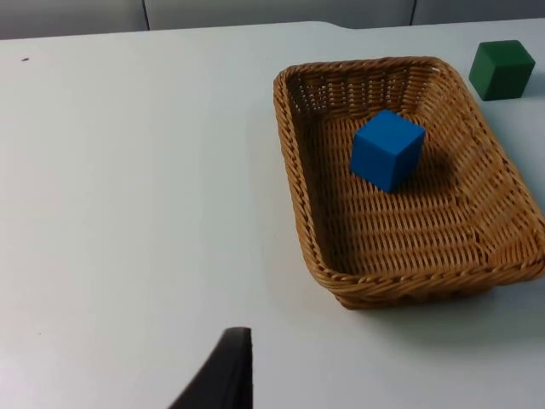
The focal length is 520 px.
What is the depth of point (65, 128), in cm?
62.2
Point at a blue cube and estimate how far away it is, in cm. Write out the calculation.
Position in the image: (387, 148)
Edges: (369, 181), (402, 117)
Size in pixels = sqrt((402 - 369)^2 + (181 - 117)^2) = 72 px
Physical size: about 7.0 cm
Distance from the camera = focal length * physical size / size in pixels = 520 * 7.0 / 72 = 50.6 cm
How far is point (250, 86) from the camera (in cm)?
67.3
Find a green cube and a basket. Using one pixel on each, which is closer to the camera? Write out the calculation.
Green cube: at (502, 67), depth: about 61.2 cm
Basket: at (461, 230), depth: about 49.8 cm
Compare the depths: 49.8 < 61.2
Answer: basket
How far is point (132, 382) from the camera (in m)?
0.42
